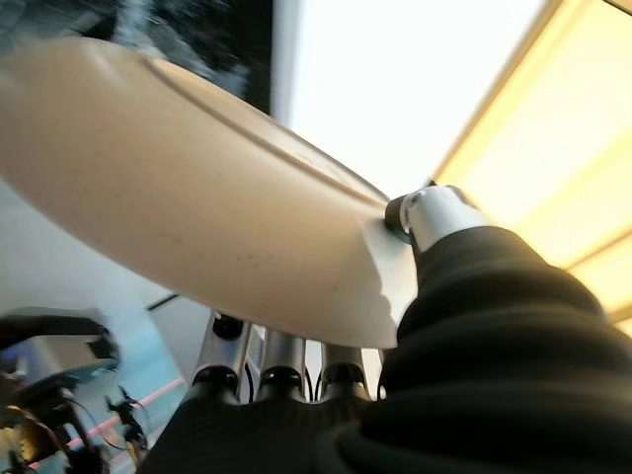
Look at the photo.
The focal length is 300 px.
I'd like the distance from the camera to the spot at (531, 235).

Looks like 806 millimetres.

